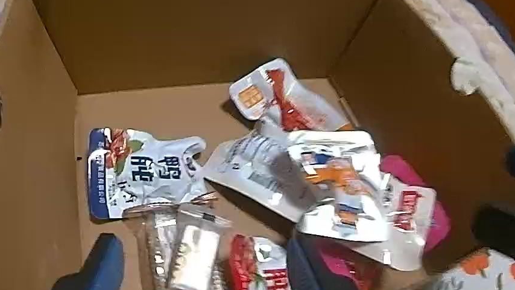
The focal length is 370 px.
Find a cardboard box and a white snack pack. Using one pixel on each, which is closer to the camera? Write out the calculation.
Cardboard box: at (144, 45), depth: about 29.0 cm
White snack pack: at (131, 167), depth: about 25.9 cm
Compare the depths: 25.9 < 29.0
Closer to the camera: white snack pack
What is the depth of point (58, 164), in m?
0.231
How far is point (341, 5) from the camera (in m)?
0.299
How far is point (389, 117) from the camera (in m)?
0.297
